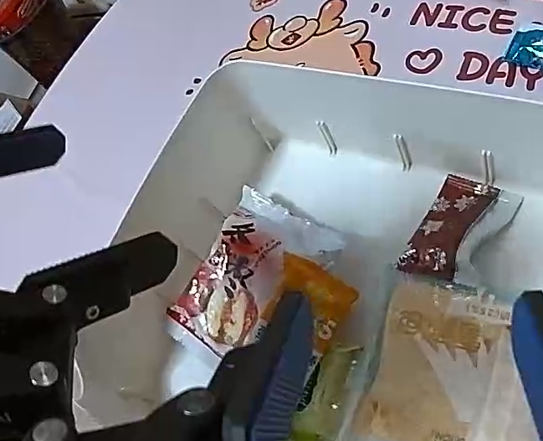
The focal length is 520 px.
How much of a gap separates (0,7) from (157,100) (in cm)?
117.4

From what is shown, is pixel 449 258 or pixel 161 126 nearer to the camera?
pixel 449 258

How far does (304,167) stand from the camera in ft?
1.233

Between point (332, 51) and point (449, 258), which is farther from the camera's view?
point (332, 51)

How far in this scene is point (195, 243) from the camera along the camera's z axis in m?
0.360

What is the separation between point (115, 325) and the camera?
1.033 ft

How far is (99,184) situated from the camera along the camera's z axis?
1.557 feet

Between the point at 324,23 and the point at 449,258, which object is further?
the point at 324,23

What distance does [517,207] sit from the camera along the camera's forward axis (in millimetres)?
289

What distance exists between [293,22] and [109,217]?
0.251m

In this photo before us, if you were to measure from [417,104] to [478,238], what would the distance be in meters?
0.089

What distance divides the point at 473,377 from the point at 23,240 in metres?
0.450

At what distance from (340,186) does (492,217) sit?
109mm

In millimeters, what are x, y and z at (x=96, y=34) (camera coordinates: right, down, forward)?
(-248, -236, 632)

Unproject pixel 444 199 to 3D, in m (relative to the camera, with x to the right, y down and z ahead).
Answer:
(0.109, -0.013, 0.309)

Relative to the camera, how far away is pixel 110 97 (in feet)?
1.765

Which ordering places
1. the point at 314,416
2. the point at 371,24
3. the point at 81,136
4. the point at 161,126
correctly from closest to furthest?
the point at 314,416 < the point at 371,24 < the point at 161,126 < the point at 81,136

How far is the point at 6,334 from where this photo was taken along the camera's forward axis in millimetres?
117

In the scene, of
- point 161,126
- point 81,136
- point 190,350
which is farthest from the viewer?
point 81,136

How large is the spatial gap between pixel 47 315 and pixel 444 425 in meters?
0.191

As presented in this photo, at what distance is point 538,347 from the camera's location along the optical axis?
92 mm

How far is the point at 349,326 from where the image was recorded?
1.002ft

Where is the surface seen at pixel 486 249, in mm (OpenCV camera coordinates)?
(129, 19, 289)
